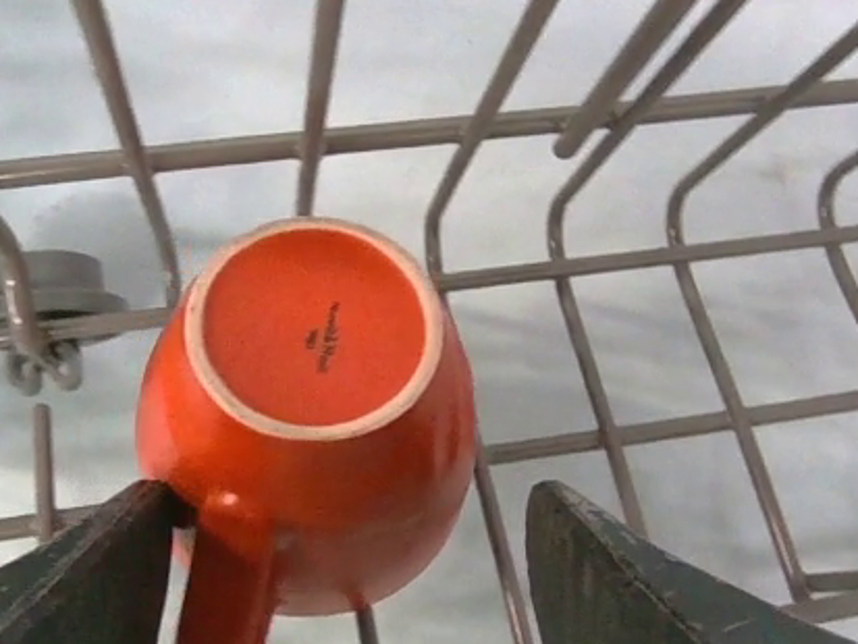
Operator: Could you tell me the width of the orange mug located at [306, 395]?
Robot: approx. 4.9 centimetres
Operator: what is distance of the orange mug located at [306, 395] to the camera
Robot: approx. 11.6 centimetres
